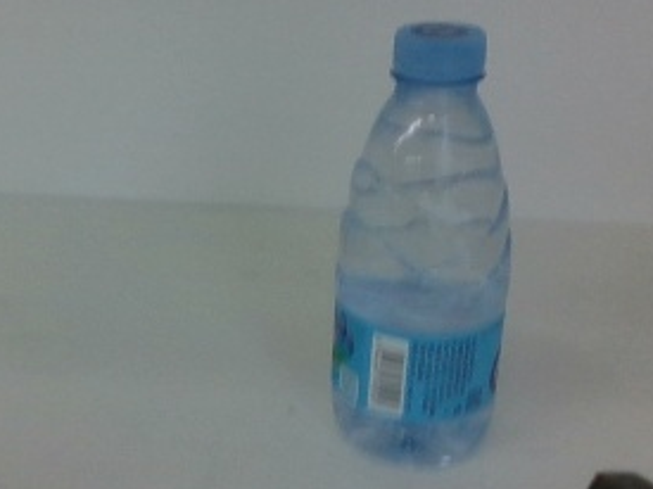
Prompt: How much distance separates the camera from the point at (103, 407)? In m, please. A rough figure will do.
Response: It's 0.45 meters away.

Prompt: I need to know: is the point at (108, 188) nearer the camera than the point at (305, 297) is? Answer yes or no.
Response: no

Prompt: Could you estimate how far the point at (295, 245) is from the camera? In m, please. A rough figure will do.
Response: The depth is 0.62 meters.

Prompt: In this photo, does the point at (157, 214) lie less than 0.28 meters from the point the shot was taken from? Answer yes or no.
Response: no

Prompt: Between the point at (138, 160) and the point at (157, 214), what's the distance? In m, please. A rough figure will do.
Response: approx 0.04 meters

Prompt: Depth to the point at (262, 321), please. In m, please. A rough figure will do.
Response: It's about 0.53 meters away.

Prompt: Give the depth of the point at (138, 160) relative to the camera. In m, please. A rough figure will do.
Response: Depth: 0.64 meters.

